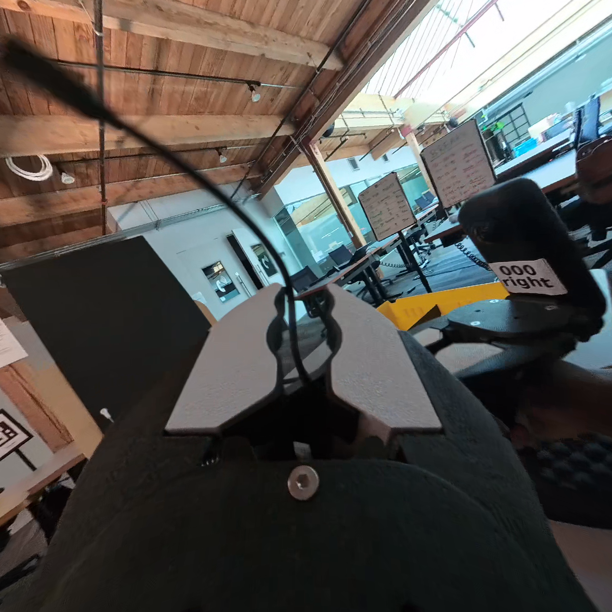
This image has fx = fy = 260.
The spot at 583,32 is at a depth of 3.84 m.
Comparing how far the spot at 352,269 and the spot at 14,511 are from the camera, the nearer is the spot at 14,511.
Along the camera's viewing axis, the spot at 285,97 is 4.08 m out.
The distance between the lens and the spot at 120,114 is 2.84 m.
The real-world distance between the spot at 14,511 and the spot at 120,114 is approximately 3.56 m.
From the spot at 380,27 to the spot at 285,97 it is 1.54 m.
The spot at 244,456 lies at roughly 0.06 m from the camera.
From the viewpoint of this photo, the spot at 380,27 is 3.24 m away.
